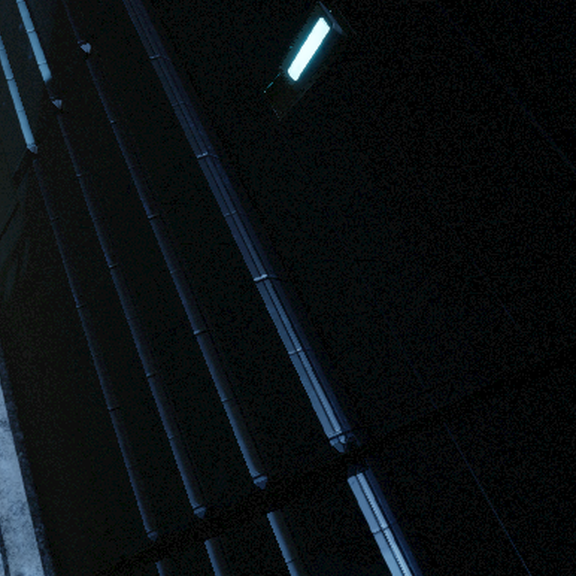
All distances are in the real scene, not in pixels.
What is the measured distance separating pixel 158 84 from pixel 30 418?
5621 millimetres

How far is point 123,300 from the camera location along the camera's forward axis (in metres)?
5.60

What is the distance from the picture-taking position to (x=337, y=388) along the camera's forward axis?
4.09 metres

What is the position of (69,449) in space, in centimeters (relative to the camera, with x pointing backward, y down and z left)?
(-661, 239, 322)

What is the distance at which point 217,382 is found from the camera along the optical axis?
4.55 m

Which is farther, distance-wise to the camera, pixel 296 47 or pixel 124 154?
pixel 124 154

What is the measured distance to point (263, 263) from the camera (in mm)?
4424

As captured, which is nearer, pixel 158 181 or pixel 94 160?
pixel 158 181

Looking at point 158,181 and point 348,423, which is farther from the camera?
point 158,181

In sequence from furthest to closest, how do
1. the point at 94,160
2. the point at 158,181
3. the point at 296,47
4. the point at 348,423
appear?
the point at 94,160
the point at 158,181
the point at 296,47
the point at 348,423

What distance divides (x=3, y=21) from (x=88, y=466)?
747cm

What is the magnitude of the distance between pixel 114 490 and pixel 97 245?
10.0ft

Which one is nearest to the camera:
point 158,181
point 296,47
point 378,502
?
point 378,502

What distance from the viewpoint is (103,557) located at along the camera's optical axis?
595 centimetres

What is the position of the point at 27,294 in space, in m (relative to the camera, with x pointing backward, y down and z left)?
(-7.64, 0.13, 4.35)

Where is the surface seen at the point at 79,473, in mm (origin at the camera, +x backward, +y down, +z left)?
(-6409, 2661, 2978)

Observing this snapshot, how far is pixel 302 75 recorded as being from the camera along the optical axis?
4234 millimetres

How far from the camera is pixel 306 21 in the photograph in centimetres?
418

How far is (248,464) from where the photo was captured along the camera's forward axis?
4237 millimetres

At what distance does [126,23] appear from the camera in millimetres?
5763

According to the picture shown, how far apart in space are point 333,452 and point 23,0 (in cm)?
855

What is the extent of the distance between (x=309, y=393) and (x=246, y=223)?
176 cm

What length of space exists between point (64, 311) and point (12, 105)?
3.83 meters
